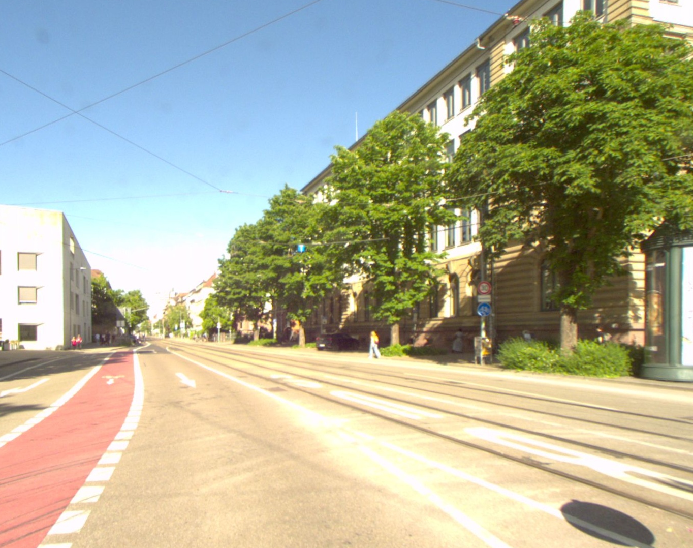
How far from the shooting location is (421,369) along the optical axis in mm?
21038

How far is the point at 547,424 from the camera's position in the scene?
29.2ft

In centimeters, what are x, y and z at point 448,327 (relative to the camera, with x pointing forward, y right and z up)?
(3428, 657, -384)

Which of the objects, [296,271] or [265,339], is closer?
[296,271]

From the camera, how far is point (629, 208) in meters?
16.5

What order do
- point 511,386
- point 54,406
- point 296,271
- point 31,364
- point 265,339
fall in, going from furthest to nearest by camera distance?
point 265,339
point 296,271
point 31,364
point 511,386
point 54,406

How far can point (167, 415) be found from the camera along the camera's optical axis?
8894mm

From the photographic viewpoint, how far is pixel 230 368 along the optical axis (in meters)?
20.0

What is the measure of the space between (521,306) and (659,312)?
12246 millimetres

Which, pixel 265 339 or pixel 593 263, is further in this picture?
pixel 265 339

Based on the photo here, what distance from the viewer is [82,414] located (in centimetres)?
868

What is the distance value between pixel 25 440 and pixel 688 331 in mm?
17704

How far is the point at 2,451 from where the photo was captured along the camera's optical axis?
577cm

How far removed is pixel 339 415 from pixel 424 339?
2791 cm

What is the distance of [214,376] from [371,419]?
9.33 meters

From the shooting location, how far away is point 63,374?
1713 cm

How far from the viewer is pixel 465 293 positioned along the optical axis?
3327 cm

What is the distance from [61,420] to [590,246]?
17029 mm

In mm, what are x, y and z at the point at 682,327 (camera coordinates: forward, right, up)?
(16106, 9426, -1747)

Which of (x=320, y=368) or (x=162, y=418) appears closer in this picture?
(x=162, y=418)

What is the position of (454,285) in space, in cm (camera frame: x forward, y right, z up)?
(3466, 693, -100)

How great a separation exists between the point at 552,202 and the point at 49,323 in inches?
1642

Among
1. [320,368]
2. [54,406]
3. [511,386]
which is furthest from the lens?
[320,368]
